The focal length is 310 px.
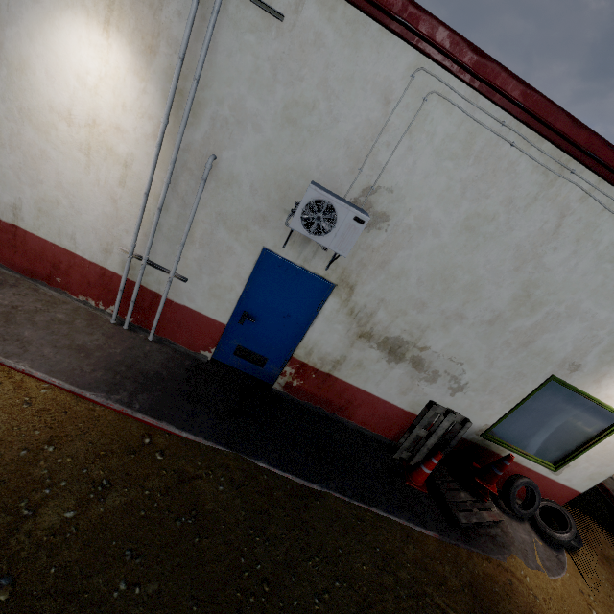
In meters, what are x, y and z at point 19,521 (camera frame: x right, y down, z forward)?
(-2.43, 1.81, 2.59)

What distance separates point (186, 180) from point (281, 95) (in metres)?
1.50

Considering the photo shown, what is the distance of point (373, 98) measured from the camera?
3.30 metres

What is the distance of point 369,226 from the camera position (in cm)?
391

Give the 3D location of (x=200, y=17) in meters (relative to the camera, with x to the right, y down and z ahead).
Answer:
(-1.07, -2.92, 3.10)

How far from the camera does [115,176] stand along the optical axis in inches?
152

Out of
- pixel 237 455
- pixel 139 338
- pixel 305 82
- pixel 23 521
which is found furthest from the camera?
pixel 139 338

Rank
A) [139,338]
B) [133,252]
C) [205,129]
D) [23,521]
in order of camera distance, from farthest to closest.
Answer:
[139,338]
[133,252]
[205,129]
[23,521]

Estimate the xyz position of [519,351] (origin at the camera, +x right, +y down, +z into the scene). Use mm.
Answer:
(3166, 665, 4574)

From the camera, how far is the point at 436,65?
3137mm

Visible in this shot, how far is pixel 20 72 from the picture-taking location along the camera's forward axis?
11.2 ft

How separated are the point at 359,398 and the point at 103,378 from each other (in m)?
3.78

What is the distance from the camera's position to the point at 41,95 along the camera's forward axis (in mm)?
3516

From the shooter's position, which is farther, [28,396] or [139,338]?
[139,338]

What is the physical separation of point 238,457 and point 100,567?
163 cm

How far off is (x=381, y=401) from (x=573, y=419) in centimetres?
322

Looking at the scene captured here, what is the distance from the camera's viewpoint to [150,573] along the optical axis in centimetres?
273

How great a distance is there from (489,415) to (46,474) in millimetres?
6012

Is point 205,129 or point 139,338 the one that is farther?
point 139,338

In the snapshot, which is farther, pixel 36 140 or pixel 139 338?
pixel 139 338

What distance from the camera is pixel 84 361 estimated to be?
4004mm

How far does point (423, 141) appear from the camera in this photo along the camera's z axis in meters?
3.45

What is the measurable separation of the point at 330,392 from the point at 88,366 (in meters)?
3.52
